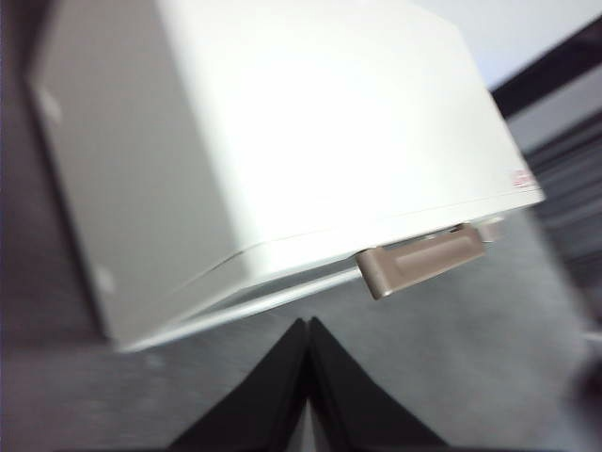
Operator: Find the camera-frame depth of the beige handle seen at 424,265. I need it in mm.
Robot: 259
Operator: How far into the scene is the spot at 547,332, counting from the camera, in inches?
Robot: 30.8
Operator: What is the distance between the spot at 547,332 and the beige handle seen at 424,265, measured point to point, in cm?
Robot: 66.0
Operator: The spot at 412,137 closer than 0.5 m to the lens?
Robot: yes
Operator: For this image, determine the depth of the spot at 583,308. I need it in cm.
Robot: 94.4
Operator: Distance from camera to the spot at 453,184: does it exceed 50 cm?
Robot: no
